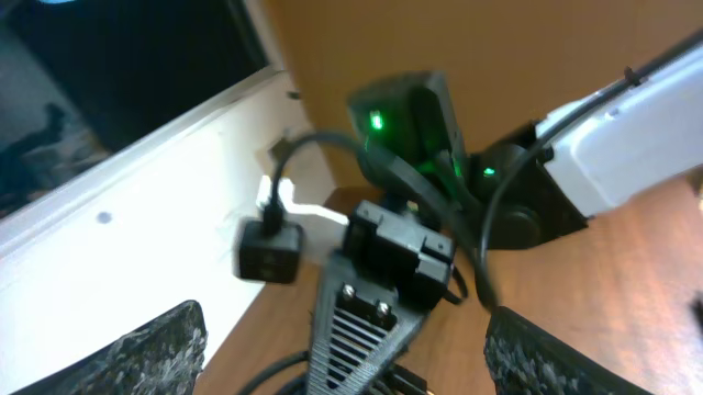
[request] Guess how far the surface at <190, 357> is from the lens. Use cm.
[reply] 8.6 cm.
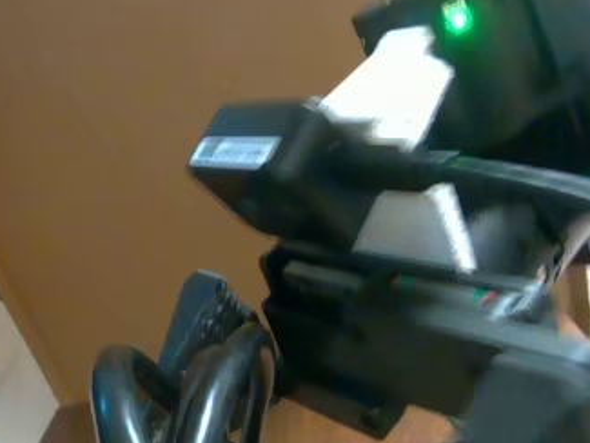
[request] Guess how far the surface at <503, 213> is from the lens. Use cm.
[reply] 21.4 cm.
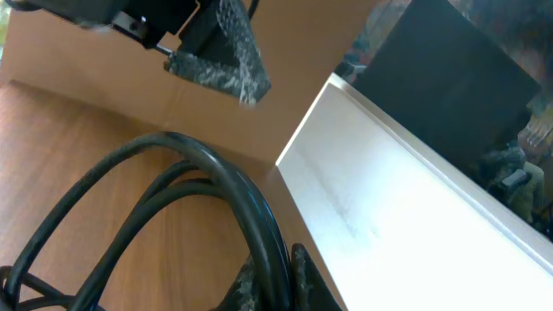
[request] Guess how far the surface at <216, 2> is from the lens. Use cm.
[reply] 19.4 cm.
